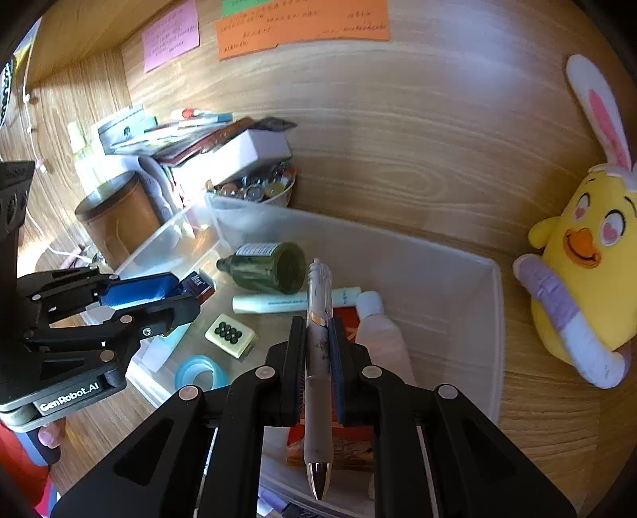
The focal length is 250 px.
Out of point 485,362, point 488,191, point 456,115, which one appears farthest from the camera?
point 488,191

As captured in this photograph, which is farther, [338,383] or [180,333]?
[180,333]

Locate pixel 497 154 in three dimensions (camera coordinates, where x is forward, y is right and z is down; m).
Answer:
(0.176, 0.182, -0.109)

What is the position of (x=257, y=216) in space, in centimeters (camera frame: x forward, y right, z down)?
(20.3, -4.8, -4.1)

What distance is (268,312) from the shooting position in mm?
206

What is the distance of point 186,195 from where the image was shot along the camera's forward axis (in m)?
0.259

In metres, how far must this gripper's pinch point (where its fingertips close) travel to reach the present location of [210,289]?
0.073

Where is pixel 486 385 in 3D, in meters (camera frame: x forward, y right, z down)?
(0.087, 0.083, 0.059)

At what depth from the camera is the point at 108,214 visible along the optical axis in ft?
0.581

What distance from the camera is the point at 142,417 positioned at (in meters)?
0.137

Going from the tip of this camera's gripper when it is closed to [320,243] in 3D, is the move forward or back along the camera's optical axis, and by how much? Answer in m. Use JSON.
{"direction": "forward", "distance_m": 0.060}

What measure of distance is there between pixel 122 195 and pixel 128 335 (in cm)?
17.6

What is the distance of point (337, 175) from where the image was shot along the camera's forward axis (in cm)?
27.6

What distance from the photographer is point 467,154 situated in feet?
0.633

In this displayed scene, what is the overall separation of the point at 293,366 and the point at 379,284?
12.6 centimetres

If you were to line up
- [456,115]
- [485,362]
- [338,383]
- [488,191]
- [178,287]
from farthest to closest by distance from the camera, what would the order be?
[488,191]
[456,115]
[178,287]
[485,362]
[338,383]

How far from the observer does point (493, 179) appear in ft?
0.636

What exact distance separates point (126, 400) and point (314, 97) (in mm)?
353

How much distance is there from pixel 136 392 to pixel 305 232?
0.206 metres

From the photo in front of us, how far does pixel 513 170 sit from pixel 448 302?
0.159 meters

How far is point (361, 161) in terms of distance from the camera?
253 mm

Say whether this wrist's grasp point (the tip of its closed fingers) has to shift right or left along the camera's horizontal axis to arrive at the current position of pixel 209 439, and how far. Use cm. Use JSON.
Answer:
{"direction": "left", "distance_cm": 3.6}

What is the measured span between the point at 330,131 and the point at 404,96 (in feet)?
0.302

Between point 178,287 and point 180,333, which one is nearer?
point 178,287

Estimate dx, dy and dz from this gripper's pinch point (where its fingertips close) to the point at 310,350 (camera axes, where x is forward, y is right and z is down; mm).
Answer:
(-20, -3, 3)

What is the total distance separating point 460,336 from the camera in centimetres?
15.8
